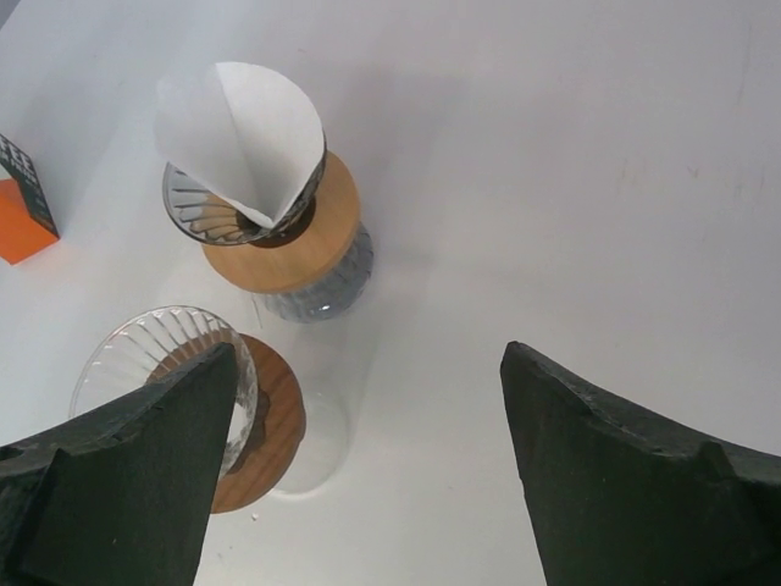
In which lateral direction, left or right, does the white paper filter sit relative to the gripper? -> left
